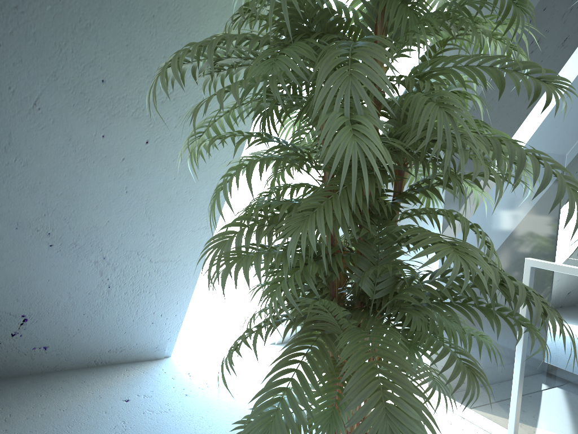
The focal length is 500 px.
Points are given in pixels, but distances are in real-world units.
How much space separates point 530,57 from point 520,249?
0.84m

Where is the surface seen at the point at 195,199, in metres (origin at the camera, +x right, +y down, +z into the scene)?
(-0.42, -0.08, 2.23)

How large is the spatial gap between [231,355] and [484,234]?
0.71 m

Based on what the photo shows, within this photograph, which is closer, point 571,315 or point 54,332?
point 571,315

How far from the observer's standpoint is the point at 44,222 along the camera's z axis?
79.5 inches

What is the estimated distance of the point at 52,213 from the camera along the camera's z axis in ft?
6.57

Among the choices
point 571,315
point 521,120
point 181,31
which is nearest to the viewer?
point 181,31

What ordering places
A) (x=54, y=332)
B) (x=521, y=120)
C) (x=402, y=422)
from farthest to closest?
1. (x=54, y=332)
2. (x=521, y=120)
3. (x=402, y=422)

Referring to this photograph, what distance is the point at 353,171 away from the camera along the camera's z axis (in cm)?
85

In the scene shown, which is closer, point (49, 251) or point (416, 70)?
point (416, 70)

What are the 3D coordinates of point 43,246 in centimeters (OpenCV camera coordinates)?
(-103, 12, 210)

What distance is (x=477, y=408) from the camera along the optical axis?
2.40m

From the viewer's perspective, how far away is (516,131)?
2233mm

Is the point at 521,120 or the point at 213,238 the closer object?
the point at 213,238

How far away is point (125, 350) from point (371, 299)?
6.71 ft

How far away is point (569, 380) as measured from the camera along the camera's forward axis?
201 centimetres

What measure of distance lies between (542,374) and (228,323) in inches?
82.5

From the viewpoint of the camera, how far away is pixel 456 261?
2.85 ft

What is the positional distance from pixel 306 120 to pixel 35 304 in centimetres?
166

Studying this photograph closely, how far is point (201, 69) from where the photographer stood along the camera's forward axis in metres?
1.29

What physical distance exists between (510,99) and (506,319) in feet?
4.92

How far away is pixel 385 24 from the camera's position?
1.20 meters

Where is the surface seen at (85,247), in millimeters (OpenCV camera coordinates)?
(-891, 135, 2191)
